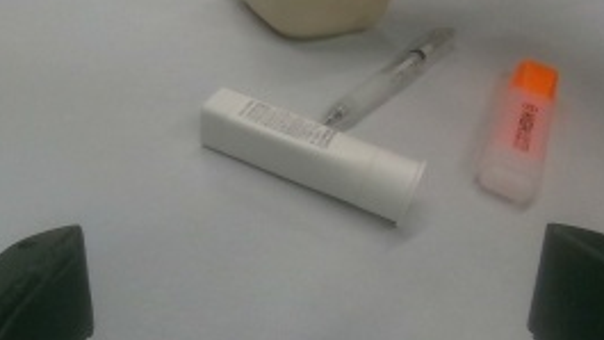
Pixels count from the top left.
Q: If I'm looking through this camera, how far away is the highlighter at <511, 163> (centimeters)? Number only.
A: 21.1
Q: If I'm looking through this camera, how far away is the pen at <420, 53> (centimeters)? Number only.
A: 28.0
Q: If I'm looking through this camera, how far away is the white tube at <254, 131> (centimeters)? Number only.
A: 19.2
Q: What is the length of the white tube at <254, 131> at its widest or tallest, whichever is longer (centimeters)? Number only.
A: 8.7
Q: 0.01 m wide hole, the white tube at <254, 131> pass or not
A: No.
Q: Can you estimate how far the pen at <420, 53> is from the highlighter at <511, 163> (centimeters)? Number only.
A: 9.9
